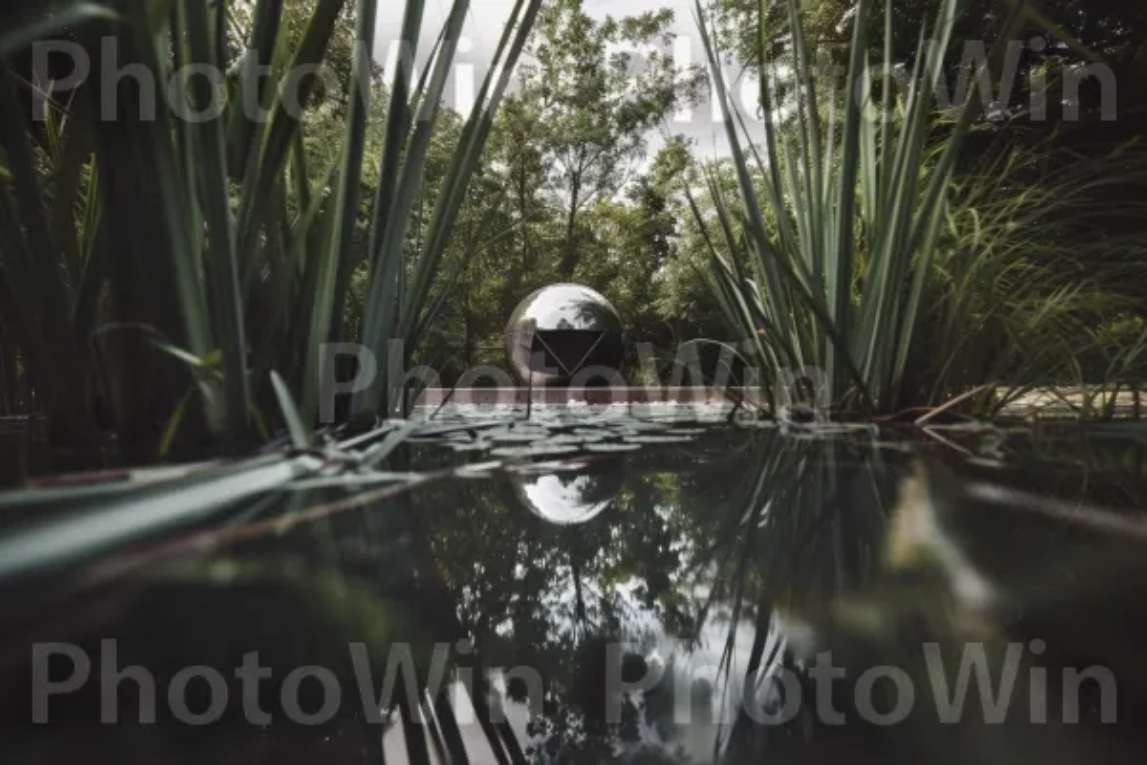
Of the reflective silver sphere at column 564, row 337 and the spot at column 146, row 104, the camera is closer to the spot at column 146, row 104.
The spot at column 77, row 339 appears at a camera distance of 73.5 centimeters.
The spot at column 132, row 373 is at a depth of 73.6 centimeters.
